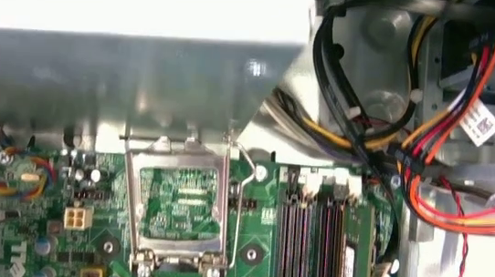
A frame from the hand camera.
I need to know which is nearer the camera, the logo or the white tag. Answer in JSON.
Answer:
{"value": "white tag"}
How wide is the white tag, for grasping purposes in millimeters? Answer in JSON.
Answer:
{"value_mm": 14}
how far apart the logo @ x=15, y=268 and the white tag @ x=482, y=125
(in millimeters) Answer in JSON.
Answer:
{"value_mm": 237}
